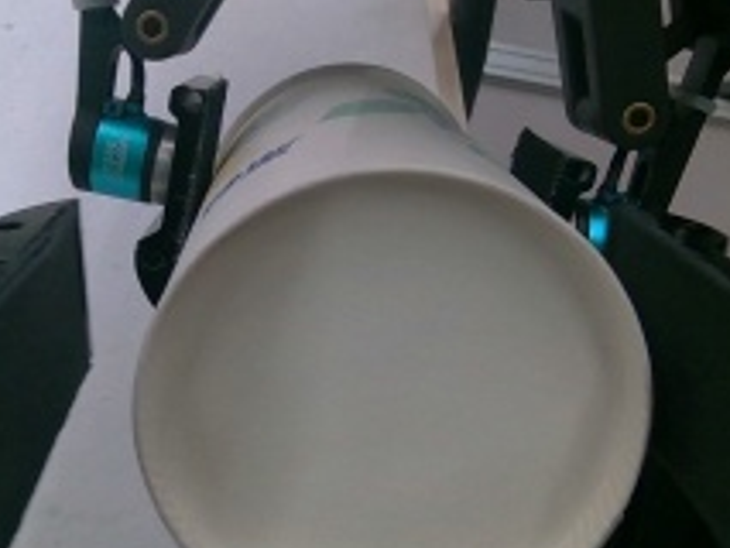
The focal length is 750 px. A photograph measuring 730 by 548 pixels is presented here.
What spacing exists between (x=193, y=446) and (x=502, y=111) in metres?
1.083

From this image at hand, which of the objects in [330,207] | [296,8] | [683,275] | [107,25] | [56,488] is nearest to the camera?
[330,207]

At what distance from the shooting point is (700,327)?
0.290 ft

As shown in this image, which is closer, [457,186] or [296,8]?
[457,186]

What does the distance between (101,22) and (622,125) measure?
0.288 feet

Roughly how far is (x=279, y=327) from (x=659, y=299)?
0.049 m

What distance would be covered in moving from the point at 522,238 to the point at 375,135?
0.78 inches

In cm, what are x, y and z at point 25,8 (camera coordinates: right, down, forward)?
(-13.4, -10.6, 27.6)

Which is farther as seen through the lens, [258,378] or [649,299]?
[649,299]

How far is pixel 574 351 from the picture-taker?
79 mm

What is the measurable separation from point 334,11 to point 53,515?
0.224 metres

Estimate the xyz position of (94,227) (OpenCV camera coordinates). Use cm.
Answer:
(-8.8, -1.5, 23.2)

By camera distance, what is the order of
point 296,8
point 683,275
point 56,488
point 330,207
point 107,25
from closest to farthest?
point 330,207, point 683,275, point 107,25, point 56,488, point 296,8

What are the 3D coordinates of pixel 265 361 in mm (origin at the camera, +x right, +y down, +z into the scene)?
(-10, 9, 75)

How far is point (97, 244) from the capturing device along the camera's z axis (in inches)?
9.00

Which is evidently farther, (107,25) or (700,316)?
(107,25)

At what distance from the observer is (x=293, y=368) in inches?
2.99

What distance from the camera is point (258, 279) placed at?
0.072 m

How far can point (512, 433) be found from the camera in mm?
81

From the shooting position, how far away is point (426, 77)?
0.300 m

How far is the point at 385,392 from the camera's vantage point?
0.255 ft

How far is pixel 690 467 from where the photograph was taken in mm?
89

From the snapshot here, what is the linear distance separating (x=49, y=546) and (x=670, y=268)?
161 millimetres
